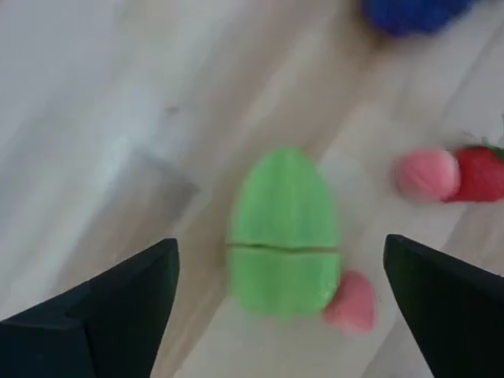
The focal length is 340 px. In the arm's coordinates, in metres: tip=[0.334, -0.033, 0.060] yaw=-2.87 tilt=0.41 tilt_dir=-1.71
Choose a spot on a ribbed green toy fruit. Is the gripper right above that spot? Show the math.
Ribbed green toy fruit: pixel (284, 234)
Spot straight below the gripper: (258, 239)
Offset right in the image ≈ 0.010 m
Offset up in the image ≈ 0.002 m
Image right, in the arm's axes = (cos(yaw), sin(yaw)) = (cos(-2.87), sin(-2.87)) = (-0.963, -0.268)
Image up, in the arm's axes = (-sin(yaw), cos(yaw)) = (0.268, -0.963)
Move = offset right × image right + offset up × image up = 0.010 × (-0.963, -0.268) + 0.002 × (0.268, -0.963) = (-0.009, -0.005) m
New position = tip + move = (0.334, -0.033) + (-0.009, -0.005) = (0.325, -0.038) m
Distance to move = √((-0.009)² + (-0.005)²) = 0.010 m
Lined up (within 0.02 m)? 0.010 < 0.02, so yes
